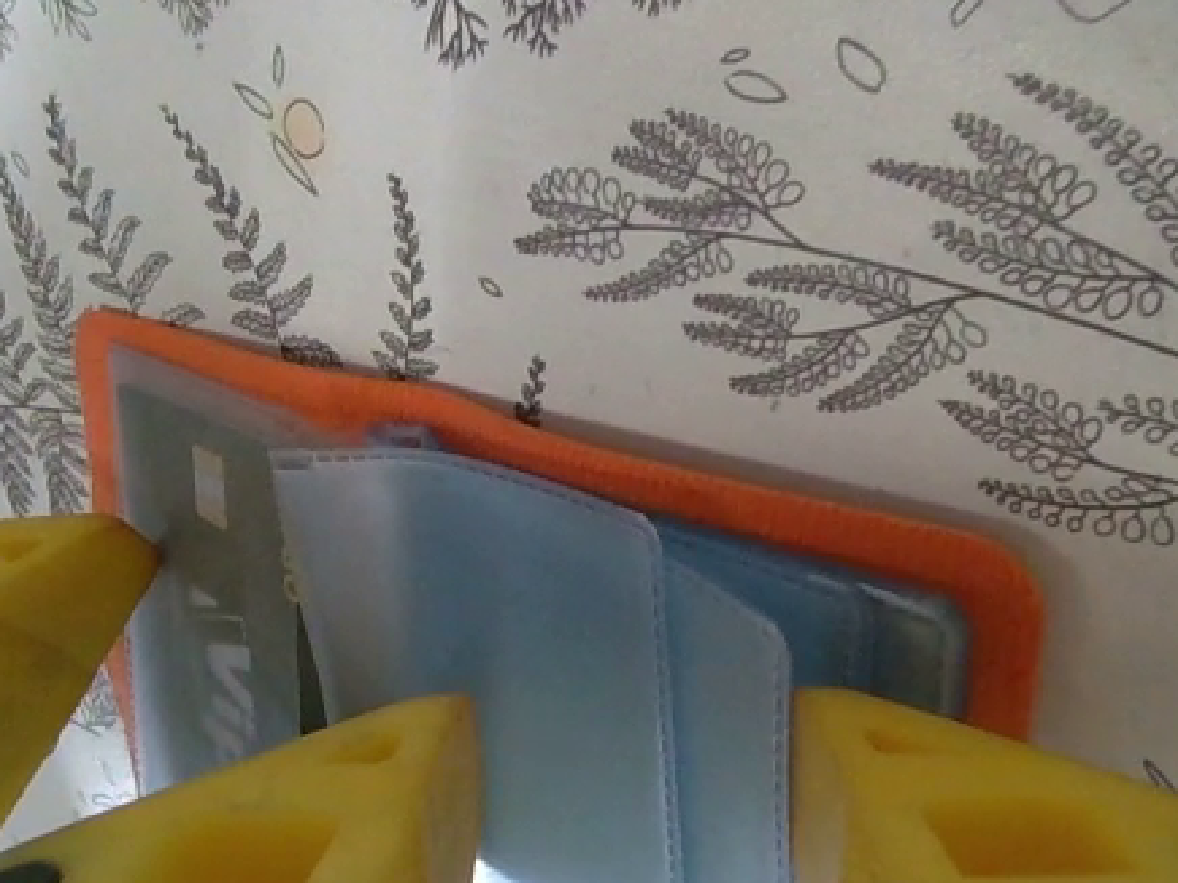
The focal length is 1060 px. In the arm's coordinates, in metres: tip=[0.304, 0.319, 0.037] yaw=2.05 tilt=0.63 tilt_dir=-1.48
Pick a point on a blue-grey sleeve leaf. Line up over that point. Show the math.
Blue-grey sleeve leaf: pixel (530, 611)
Going straight down, the gripper lands at: (722, 659)
Error right in the image ~ -0.024 m
Error up in the image ~ -0.001 m
Image right, in the arm's axes = (cos(yaw), sin(yaw)) = (cos(2.05), sin(2.05)) = (-0.461, 0.887)
Image up, in the arm's axes = (-sin(yaw), cos(yaw)) = (-0.887, -0.461)
Move = error right * image right + error up * image up = -0.024 * (-0.461, 0.887) + (-0.001) * (-0.887, -0.461) = (0.012, -0.021) m
Target = tip + move = (0.304, 0.319) + (0.012, -0.021) = (0.316, 0.298) m
Distance to move = sqrt(0.012**2 + (-0.021)**2) = 0.024 m
Lined up to begin with (within 0.02 m)? 0.024 >= 0.02, so no
